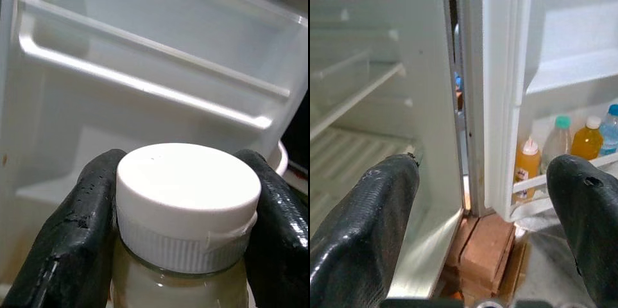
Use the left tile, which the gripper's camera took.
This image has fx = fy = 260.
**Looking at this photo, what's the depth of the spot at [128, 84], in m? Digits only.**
0.290

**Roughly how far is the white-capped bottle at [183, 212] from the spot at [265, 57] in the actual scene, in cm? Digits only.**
35.3

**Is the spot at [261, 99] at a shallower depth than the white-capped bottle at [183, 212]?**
no

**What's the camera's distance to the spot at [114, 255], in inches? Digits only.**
2.7

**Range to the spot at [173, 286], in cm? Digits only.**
6.2

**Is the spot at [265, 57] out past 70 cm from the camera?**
no

